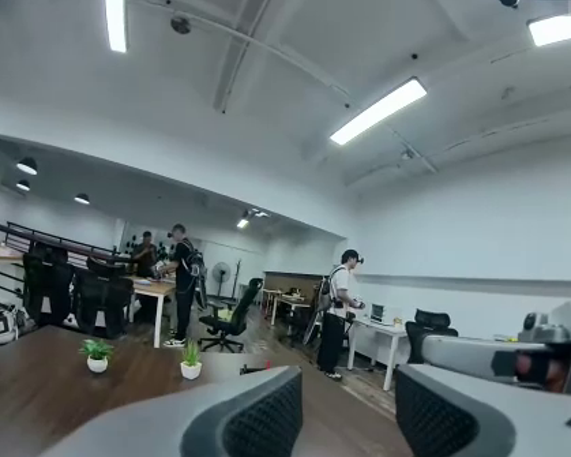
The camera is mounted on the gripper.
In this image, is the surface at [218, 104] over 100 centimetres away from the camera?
yes
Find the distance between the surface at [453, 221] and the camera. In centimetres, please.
207.6 centimetres
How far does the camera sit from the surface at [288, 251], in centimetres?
577.6 centimetres
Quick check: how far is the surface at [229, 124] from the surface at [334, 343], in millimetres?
3464 millimetres
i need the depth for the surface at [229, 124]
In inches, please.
127.1 inches
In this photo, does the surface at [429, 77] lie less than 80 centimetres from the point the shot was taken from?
no
